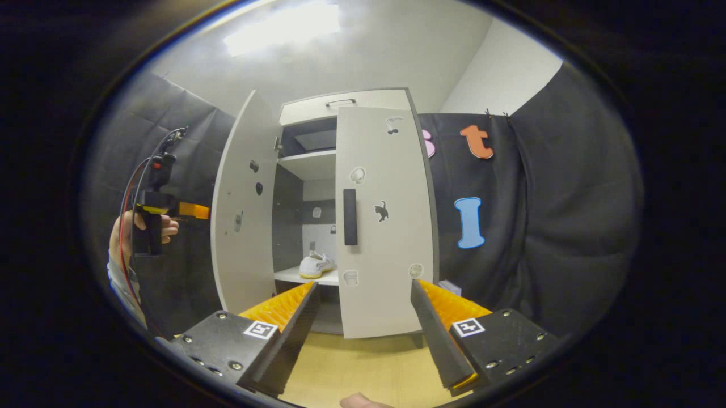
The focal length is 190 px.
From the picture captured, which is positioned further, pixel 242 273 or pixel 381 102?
pixel 381 102

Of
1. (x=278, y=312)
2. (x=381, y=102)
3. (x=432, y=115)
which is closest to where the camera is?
(x=278, y=312)

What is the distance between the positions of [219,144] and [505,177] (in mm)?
1808

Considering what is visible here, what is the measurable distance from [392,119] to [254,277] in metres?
0.705

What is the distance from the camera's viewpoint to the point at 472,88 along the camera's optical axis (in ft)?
4.105

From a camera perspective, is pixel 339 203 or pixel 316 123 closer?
pixel 339 203

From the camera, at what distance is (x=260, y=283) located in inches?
17.05

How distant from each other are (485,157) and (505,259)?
2.454ft

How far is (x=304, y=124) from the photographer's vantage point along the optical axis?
64.3 centimetres

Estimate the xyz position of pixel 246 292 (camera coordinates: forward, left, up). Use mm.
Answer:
(360, 308, -251)

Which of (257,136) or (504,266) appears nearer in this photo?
(257,136)

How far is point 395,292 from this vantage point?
418mm

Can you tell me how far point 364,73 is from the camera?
1.360 m

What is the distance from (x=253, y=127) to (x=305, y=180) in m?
0.451

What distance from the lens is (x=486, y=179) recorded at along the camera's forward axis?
926mm

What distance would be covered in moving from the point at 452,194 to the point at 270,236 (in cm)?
97.0

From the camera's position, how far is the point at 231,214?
0.364 m

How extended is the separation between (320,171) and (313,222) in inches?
10.82

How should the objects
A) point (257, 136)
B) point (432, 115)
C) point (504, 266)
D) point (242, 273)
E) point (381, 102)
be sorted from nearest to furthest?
point (242, 273), point (257, 136), point (381, 102), point (504, 266), point (432, 115)

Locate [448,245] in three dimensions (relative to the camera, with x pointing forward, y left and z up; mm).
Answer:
(968, -498, -246)

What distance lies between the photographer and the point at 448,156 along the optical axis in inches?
40.15

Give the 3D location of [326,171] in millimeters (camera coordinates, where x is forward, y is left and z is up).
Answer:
(768, 159, 182)

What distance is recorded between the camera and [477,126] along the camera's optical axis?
97.2 centimetres
